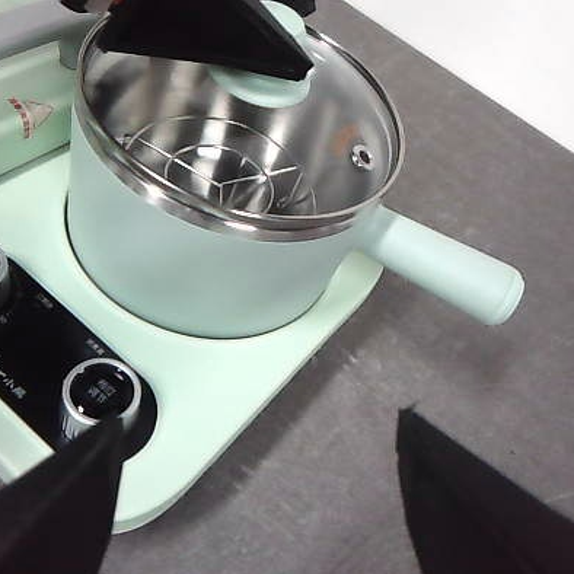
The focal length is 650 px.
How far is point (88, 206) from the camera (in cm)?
30.3
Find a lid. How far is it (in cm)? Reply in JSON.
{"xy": [229, 160], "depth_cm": 37.1}
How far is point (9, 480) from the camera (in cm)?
27.1
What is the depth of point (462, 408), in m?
0.42
